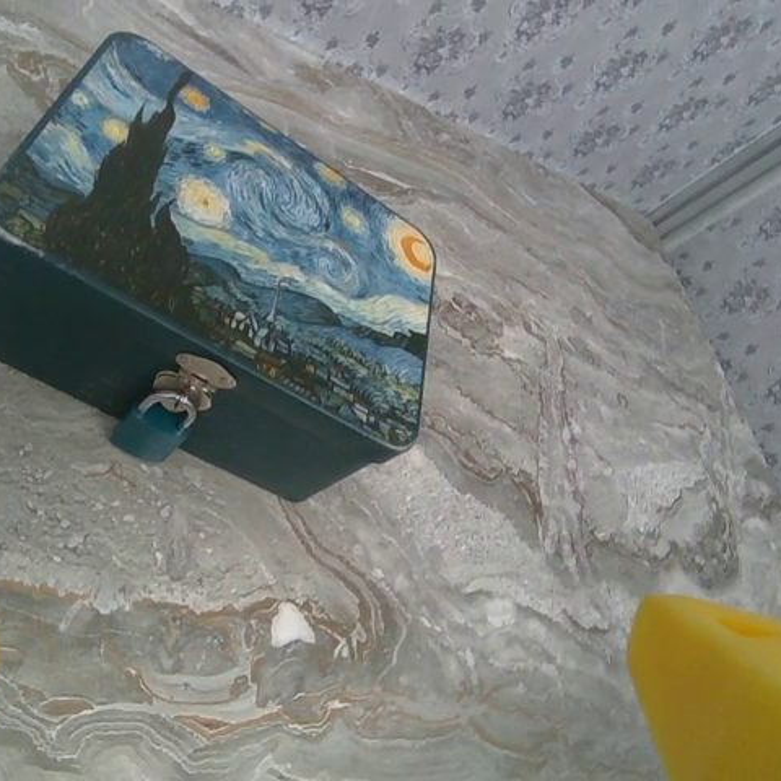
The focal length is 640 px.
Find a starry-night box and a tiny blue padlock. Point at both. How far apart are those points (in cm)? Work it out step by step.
Starry-night box: at (236, 228), depth: about 24.5 cm
Tiny blue padlock: at (150, 427), depth: about 24.8 cm
Offset in the image plane: about 8.3 cm
Depth offset = 24.8 - 24.5 = 0.3 cm
Distance = sqrt(offset in the image plane^2 + depth offset^2) = sqrt(8.3^2 + 0.3^2) = 8.3 cm
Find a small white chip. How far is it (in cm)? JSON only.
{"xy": [292, 623], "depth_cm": 27.1}
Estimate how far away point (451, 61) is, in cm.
54.9
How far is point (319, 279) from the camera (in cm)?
25.9
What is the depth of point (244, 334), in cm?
22.5
